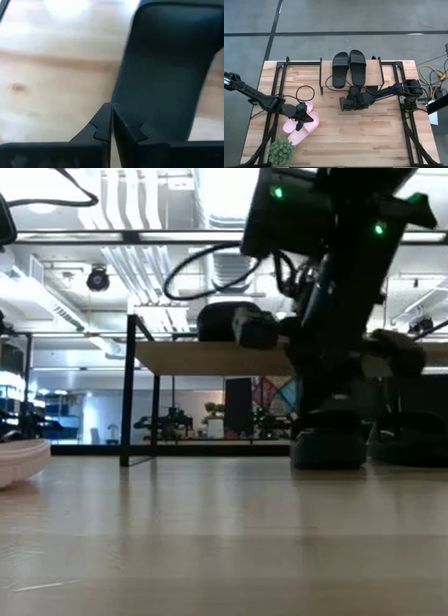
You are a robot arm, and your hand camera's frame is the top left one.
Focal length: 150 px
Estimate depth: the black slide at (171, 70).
16.7 cm

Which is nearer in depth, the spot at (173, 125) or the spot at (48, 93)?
the spot at (173, 125)

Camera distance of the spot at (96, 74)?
18.4 cm

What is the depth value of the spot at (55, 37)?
20.3 cm

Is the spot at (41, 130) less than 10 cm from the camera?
no

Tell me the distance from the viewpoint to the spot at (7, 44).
20.4 cm

